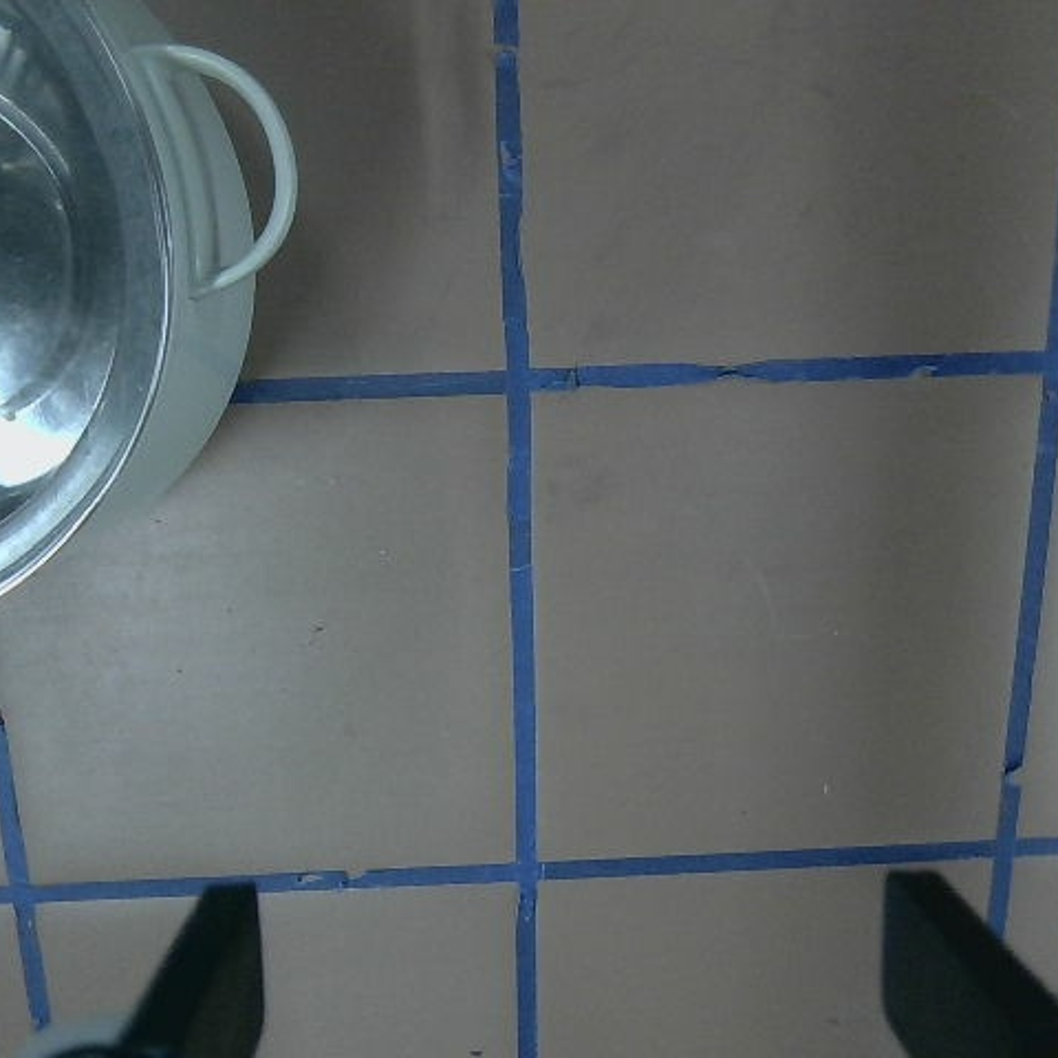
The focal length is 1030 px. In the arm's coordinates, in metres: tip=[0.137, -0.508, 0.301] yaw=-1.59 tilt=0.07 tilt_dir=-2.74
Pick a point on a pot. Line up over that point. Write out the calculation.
Pot: pixel (23, 254)
Spot straight below the gripper: (497, 540)
Error right in the image ≈ -0.178 m
Error up in the image ≈ 0.124 m
Image right, in the arm's axes = (cos(yaw), sin(yaw)) = (cos(-1.59), sin(-1.59)) = (-0.019, -1.000)
Image up, in the arm's axes = (-sin(yaw), cos(yaw)) = (1.000, -0.019)
Move = error right × image right + error up × image up = -0.178 × (-0.019, -1.000) + 0.124 × (1.000, -0.019) = (0.127, 0.176) m
Goal = tip + move = (0.137, -0.508) + (0.127, 0.176) = (0.264, -0.332) m
Distance to move = √(0.127² + 0.176²) = 0.217 m
Lined up before moving (within 0.02 m)? 0.217 ≥ 0.02, so no
